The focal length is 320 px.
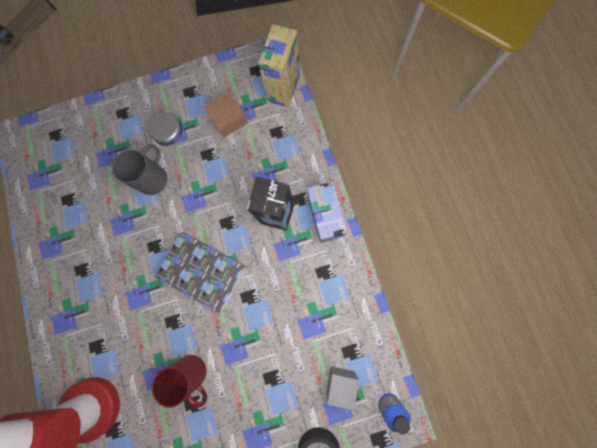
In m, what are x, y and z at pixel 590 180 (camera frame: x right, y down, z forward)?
(1.410, -0.211, 1.530)

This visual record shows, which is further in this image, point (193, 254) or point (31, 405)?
point (31, 405)

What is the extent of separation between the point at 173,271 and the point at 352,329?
45.1 cm

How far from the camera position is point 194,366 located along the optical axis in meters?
0.704

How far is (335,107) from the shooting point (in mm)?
1655

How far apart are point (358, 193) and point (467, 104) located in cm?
73.3

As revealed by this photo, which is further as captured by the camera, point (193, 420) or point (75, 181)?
point (75, 181)

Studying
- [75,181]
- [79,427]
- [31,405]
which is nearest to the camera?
[79,427]

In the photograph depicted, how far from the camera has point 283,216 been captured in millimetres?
664

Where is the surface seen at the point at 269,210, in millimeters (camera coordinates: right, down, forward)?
(-57, -26, 626)

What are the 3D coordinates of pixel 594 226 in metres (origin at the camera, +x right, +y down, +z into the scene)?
(1.392, 0.012, 1.492)

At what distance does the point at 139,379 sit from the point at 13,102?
1.866m

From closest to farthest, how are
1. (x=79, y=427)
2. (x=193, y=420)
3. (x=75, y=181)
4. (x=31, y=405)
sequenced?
(x=79, y=427) → (x=193, y=420) → (x=75, y=181) → (x=31, y=405)

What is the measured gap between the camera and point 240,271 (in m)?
0.757

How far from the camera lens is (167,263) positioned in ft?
2.519

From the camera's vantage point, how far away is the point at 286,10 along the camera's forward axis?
69.68 inches

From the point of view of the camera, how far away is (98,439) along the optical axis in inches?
29.03

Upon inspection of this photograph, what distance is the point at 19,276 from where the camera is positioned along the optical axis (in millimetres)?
813

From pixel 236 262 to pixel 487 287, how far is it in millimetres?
1259

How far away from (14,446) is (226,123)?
73.4 cm

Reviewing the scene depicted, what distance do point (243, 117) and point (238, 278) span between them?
41.1 centimetres

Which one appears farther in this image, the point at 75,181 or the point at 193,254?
the point at 75,181

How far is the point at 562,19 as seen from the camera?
1682 millimetres
